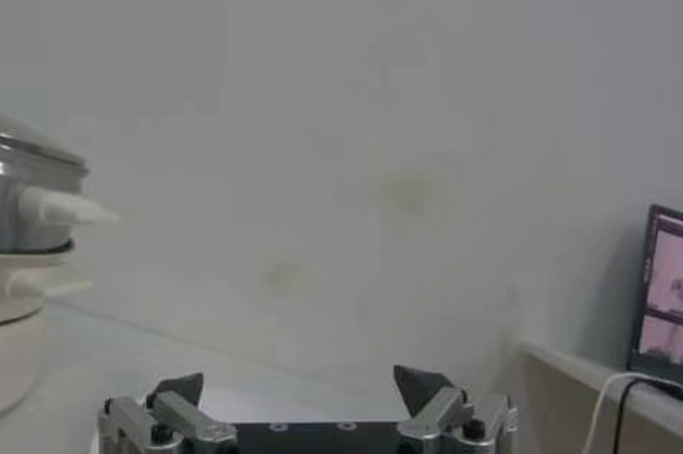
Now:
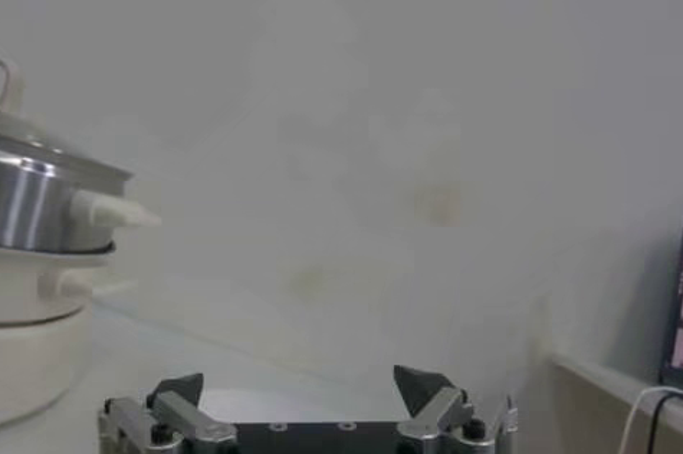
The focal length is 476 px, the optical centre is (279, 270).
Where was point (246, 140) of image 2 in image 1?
[215, 135]
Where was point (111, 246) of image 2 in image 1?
[69, 244]
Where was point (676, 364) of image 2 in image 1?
[643, 350]
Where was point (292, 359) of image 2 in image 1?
[267, 357]
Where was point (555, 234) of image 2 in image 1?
[525, 225]
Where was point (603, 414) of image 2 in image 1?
[572, 401]
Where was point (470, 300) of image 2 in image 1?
[443, 293]
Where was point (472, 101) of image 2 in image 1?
[440, 93]
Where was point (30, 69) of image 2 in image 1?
out of view
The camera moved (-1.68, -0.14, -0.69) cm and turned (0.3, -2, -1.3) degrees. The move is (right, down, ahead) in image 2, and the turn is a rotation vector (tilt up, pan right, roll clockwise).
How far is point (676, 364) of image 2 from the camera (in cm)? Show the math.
Same point in image 1: (643, 350)
Lens distortion: small
Without the rotation = (643, 350) rotated by (-0.3, 2, 1.3) degrees = (668, 364)
Parallax in x = 668 - 676 = -8 px, too small to triangulate
Depth ≈ 66.6 cm
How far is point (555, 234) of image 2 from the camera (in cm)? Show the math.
Same point in image 1: (525, 225)
Lens distortion: small
Without the rotation = (525, 225) rotated by (-0.3, 2, 1.3) degrees = (547, 233)
Parallax in x = 547 - 555 = -8 px, too small to triangulate
Depth ≈ 74.1 cm
